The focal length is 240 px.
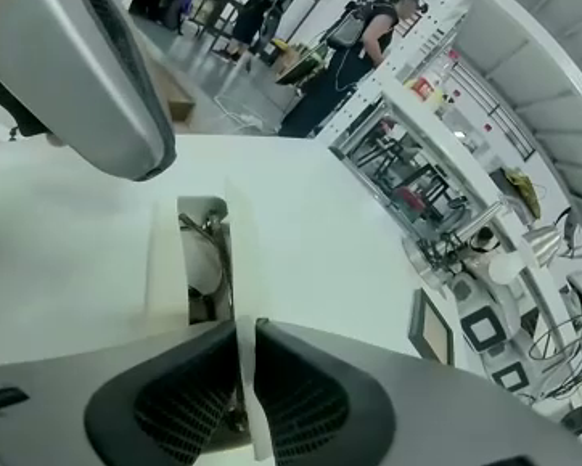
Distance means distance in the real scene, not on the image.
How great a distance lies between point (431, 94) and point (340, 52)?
3.582ft

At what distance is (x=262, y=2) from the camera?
234.5 centimetres

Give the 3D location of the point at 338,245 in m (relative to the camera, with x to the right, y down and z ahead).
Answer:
(0.066, 0.017, 0.345)

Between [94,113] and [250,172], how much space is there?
0.825 feet

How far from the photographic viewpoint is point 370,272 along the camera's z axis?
0.361 m

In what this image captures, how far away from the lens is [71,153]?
13.4cm

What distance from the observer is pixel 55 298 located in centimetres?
9.1

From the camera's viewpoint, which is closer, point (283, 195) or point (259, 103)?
point (283, 195)

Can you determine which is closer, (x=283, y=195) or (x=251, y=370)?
(x=251, y=370)

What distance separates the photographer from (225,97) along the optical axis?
176.9 centimetres

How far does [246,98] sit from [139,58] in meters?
2.353

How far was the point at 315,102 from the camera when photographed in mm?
1592

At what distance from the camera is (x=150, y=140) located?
0.064 meters

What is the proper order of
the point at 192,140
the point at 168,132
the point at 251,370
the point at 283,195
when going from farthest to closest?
the point at 283,195
the point at 192,140
the point at 251,370
the point at 168,132

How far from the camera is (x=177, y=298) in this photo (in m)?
0.126

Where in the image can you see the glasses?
[200,264]

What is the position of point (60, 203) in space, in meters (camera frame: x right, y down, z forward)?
(-0.147, -0.015, 0.114)

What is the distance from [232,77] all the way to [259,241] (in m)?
2.691
